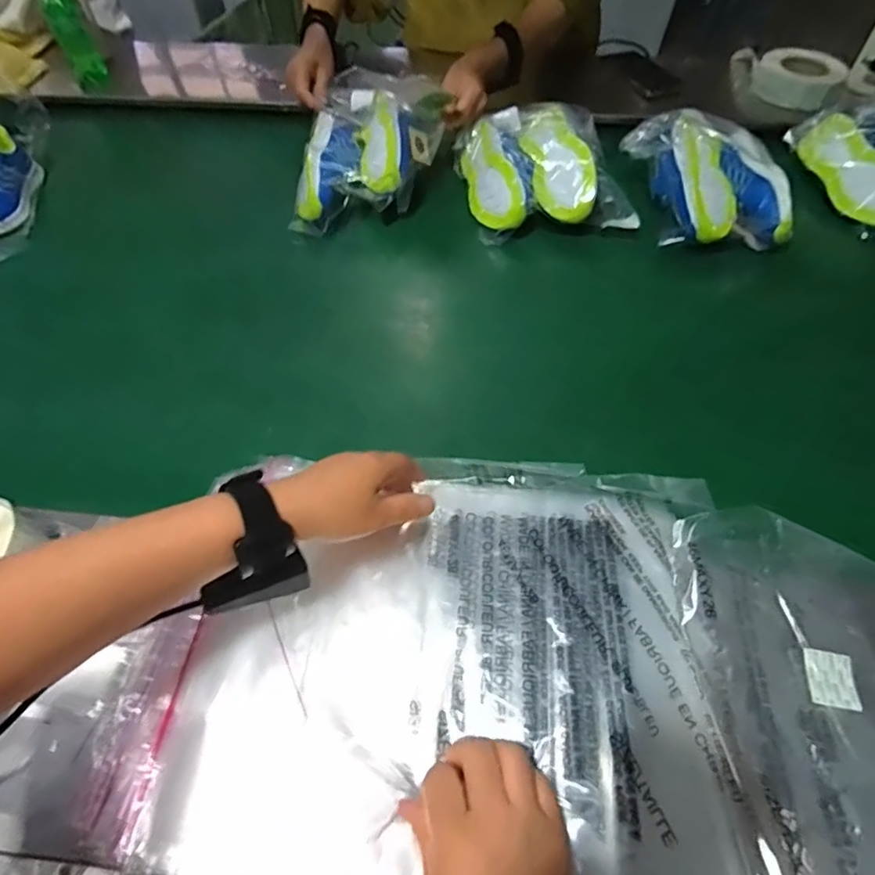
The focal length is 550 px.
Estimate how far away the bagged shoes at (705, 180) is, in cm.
75.7
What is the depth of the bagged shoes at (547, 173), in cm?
77.8
